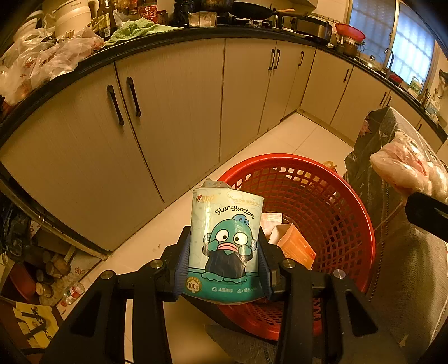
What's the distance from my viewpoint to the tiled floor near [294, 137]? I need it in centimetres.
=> Estimated at 124.7 centimetres.
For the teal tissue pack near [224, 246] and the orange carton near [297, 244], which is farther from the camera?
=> It would be the orange carton.
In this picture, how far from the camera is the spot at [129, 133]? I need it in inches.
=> Roughly 17.2 inches from the viewpoint.
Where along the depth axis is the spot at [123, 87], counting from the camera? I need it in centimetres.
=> Somewhere near 32.9 centimetres.
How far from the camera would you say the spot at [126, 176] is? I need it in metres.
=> Roughly 0.524 metres.
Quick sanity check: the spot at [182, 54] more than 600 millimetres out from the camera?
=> Nope.
